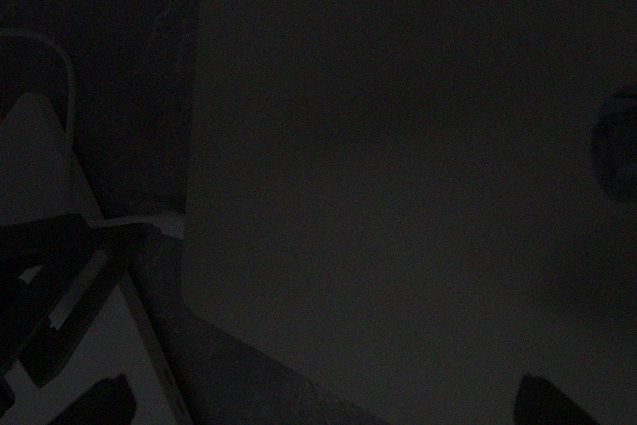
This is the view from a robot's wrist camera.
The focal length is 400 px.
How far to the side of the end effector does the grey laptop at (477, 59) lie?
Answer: right: 0.042 meters
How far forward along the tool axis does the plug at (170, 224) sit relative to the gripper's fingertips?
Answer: 0.090 meters
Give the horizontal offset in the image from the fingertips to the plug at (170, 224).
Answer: left: 0.071 meters
